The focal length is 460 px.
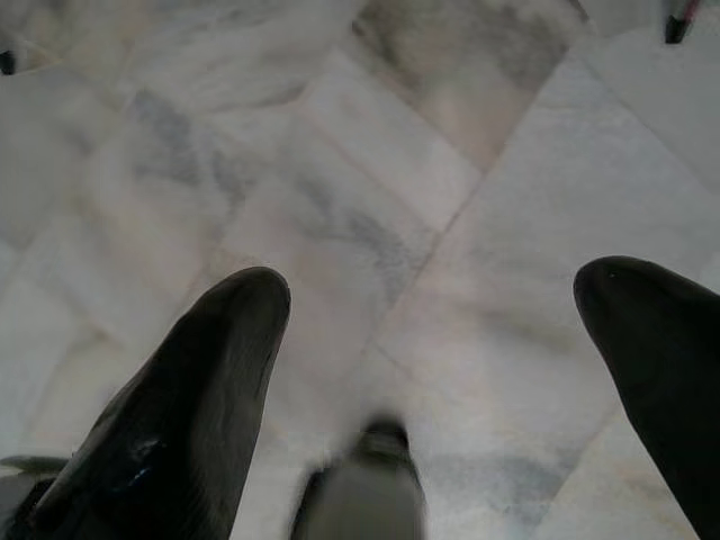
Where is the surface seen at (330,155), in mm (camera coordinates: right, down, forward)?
(-48, -169, 687)

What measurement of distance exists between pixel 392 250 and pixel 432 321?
0.117m

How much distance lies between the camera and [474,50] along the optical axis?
68.3 cm

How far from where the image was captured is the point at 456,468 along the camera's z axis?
61.4 cm

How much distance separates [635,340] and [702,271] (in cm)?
67.6

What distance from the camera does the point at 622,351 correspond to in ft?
0.283

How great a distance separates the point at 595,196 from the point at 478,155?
0.174 m

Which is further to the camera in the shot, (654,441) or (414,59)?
(414,59)

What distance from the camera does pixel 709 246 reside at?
61.9 centimetres

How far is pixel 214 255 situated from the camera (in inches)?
26.88

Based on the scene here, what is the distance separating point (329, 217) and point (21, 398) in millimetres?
541

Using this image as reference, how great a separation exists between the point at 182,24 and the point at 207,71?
0.446 ft

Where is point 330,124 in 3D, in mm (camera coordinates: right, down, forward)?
(-48, -219, 695)

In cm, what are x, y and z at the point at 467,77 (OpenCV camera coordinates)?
(15.9, -28.6, 67.9)

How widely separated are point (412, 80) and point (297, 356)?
44.7 cm

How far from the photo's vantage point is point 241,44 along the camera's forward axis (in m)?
0.769

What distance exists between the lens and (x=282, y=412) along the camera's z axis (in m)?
0.640

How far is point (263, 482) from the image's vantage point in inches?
24.74

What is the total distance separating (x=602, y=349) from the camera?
0.094 metres

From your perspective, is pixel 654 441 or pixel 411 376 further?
pixel 411 376

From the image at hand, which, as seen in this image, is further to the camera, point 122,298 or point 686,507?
point 122,298
